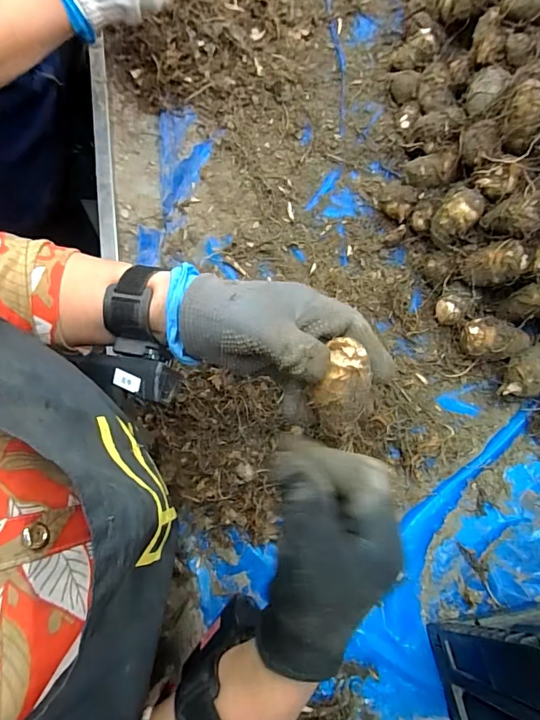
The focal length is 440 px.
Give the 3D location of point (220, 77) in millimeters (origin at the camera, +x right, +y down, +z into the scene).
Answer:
(-66, -378, 624)

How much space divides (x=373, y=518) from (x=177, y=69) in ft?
2.139

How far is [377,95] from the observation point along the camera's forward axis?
0.623m

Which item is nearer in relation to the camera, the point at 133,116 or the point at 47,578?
the point at 47,578

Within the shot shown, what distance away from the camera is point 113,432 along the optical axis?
0.273 metres

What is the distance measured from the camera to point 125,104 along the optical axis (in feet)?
2.069

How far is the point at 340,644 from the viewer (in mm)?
219

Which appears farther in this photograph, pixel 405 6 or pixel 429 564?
pixel 405 6

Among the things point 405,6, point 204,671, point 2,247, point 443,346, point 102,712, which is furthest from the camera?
point 405,6

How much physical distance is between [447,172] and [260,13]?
1.239ft

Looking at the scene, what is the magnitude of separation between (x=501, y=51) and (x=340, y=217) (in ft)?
0.757

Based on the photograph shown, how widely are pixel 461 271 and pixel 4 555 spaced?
46.0 centimetres

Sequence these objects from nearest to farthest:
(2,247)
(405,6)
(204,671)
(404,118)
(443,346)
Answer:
(204,671)
(2,247)
(443,346)
(404,118)
(405,6)

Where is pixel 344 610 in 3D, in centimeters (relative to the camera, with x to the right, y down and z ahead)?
(3.9, 13.0, 21.5)

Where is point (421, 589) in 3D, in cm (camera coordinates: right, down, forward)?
(14.7, 22.4, 40.3)

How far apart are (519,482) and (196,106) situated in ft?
2.022

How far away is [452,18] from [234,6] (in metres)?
0.293

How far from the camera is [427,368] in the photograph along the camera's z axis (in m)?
0.476

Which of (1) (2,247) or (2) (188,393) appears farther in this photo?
(2) (188,393)

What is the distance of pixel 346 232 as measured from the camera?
544 mm

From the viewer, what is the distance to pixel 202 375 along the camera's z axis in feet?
1.480

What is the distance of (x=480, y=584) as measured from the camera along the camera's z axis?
1.322 feet

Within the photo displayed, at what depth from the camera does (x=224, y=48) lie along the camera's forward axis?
0.631 metres
